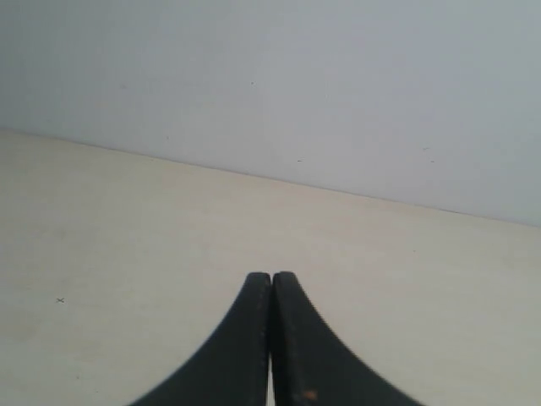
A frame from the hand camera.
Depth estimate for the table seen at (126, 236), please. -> Roughly 54.3 cm.
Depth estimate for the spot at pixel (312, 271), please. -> Roughly 50.9 cm.
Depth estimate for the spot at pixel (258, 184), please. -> Roughly 70.8 cm.
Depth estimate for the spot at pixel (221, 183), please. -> Roughly 70.0 cm.
